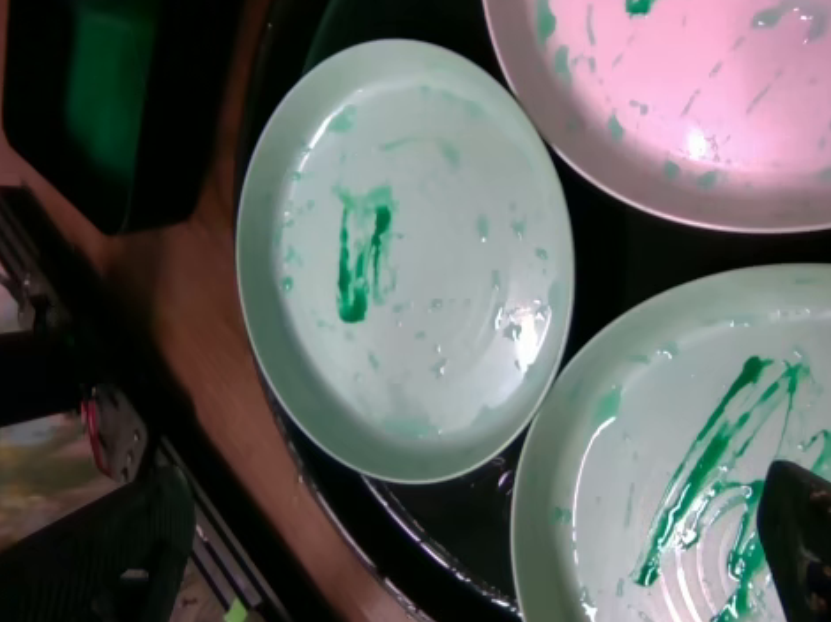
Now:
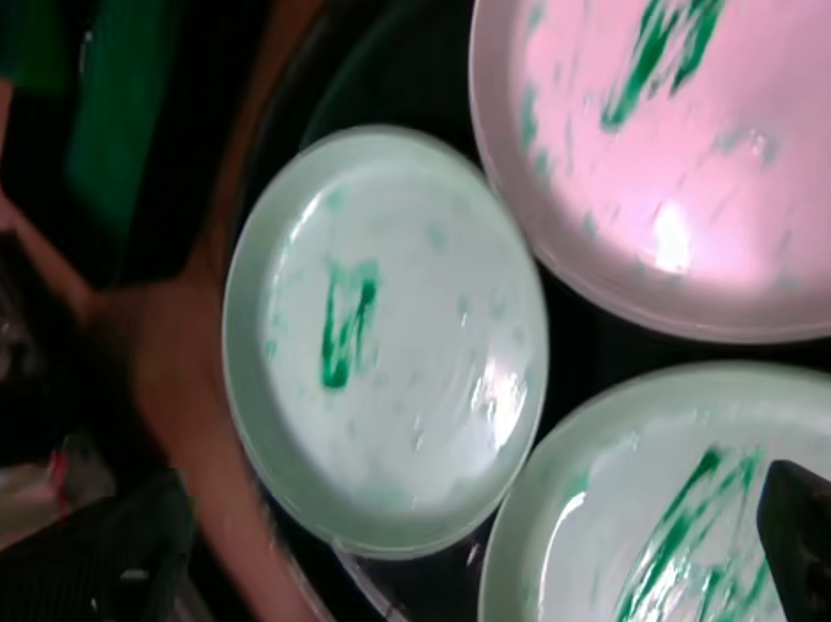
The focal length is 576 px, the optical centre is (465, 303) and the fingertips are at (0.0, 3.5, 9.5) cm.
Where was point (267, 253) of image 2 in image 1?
[276, 186]
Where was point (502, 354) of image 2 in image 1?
[526, 272]
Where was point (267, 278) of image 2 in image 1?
[278, 212]
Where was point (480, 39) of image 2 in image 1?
out of view
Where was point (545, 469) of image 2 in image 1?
[574, 389]
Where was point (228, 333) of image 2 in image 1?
[243, 271]
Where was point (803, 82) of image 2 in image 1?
out of view
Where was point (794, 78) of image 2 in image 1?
out of view
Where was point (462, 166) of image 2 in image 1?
[475, 74]
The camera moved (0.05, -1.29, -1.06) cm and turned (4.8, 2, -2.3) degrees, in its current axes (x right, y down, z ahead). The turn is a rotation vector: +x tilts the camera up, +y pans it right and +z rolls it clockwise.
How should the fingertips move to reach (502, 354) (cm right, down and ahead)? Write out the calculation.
In image 1: (526, 272)
Lens distortion: small
With the camera's turn undone = (526, 272) rotated by (-4.8, -2, 2.3) degrees = (506, 322)
Parallax in y = 322 - 354 = -32 px
Pixels from centre = 322 - 303 = 19 px
Depth = (focal length × move down - pixels from centre × move ahead) / parallax = (576 × (-1.29) - 19 × (-1.06)) / (-32) = (-743.04 - (-20.14)) / (-32) = -722.9 / (-32) = 22.6 cm
Right of the camera = (x - centre x) × depth / focal length = (502 - 465) × 22.6 / 576 = 1.5 cm
Down from the camera = (y - centre y) × depth / focal length = (354 - 303) × 22.6 / 576 = 2.0 cm
Offset = (right, down, depth) - fingertips = (1.5, 2.0, 22.6) - (0.0, 3.5, 9.5) = (1.5, -1.5, 13.1) cm
Between the fingers? no
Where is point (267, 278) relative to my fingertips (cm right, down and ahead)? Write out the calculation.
In image 1: (278, 212)
Lens distortion: small
With the camera's turn undone = (278, 212) rotated by (-4.8, -2, 2.3) degrees = (260, 252)
Parallax in y = 252 - 278 = -26 px
Pixels from centre = 252 - 303 = -51 px
Depth = (focal length × move down - pixels from centre × move ahead) / parallax = (576 × (-1.29) - (-51) × (-1.06)) / (-26) = (-743.04 - 54.06) / (-26) = -797.1 / (-26) = 30.7 cm
Right of the camera = (x - centre x) × depth / focal length = (267 - 465) × 30.7 / 576 = -10.6 cm
Down from the camera = (y - centre y) × depth / focal length = (278 - 303) × 30.7 / 576 = -1.3 cm
Offset = (right, down, depth) - fingertips = (-10.6, -1.3, 30.7) - (0.0, 3.5, 9.5) = (-10.6, -4.8, 21.2) cm
Between the fingers? no
